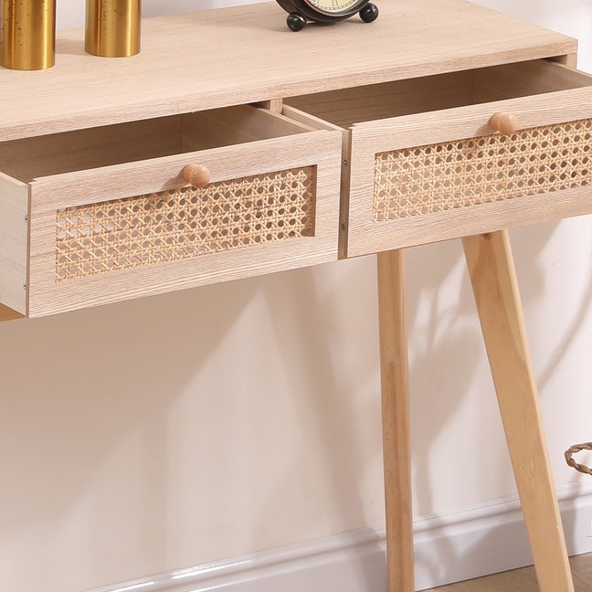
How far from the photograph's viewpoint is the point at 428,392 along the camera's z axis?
16.0 feet

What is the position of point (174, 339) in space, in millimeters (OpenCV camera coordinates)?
(-153, 55, 4448)

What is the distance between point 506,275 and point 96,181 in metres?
0.96

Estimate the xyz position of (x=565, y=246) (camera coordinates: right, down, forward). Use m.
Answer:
(0.38, -0.07, 4.96)

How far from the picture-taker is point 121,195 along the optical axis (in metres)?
3.35

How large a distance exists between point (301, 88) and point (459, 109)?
0.17 m

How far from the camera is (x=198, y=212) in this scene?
3473 millimetres

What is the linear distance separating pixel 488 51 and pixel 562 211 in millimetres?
197

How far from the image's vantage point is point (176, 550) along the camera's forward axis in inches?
181

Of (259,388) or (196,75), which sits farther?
(259,388)

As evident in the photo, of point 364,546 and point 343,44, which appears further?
point 364,546

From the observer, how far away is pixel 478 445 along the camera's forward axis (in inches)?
197

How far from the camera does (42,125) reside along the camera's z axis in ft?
11.1

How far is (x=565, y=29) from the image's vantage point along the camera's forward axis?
4.77 m

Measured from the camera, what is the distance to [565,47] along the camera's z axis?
4.04 meters

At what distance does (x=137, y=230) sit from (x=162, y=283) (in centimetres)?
8

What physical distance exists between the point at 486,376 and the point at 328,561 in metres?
0.37

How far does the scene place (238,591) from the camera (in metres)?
4.68

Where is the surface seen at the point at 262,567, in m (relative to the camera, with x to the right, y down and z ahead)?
(-0.04, 0.36, 4.71)

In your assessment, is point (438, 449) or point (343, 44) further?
point (438, 449)

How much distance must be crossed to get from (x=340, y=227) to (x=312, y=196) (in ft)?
0.28
